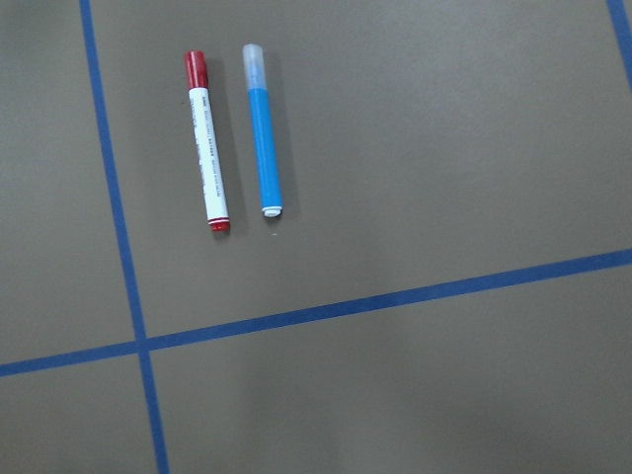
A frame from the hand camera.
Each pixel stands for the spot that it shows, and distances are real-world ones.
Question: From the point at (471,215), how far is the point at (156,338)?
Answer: Roughly 10.2 in.

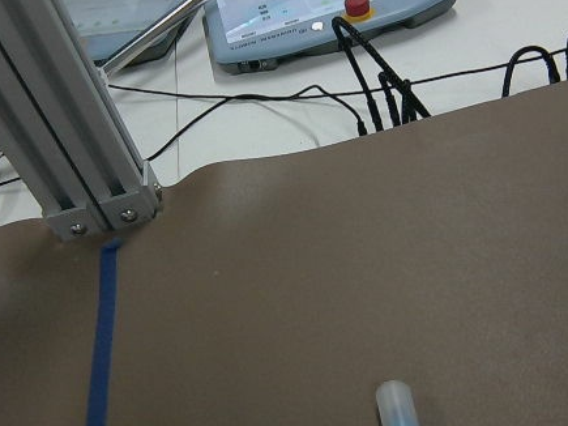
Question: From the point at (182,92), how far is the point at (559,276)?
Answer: Roughly 20.5 in.

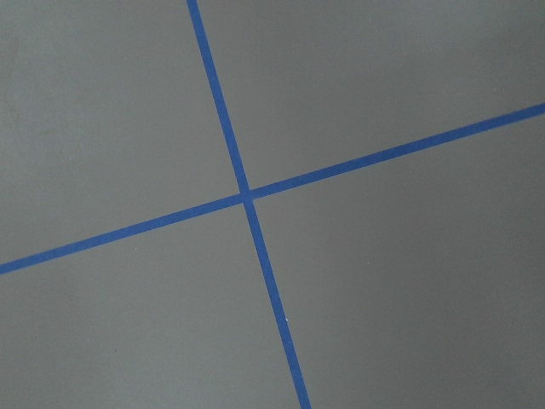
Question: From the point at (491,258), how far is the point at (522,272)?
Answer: Roughly 1.3 in.

